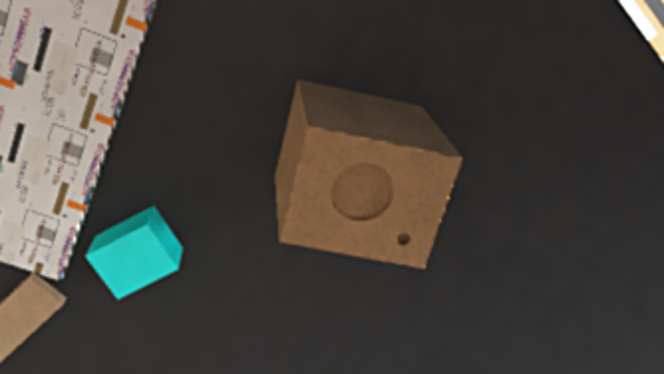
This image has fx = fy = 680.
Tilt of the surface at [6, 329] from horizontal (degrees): 0°
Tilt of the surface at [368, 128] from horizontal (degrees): 90°
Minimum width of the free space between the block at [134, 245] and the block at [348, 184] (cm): 6.7 centimetres
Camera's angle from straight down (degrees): 23°
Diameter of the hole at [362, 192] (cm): 2.7 centimetres
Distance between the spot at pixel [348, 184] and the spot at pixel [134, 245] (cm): 12.8 centimetres
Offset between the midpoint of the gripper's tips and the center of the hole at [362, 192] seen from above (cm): 2.2 centimetres
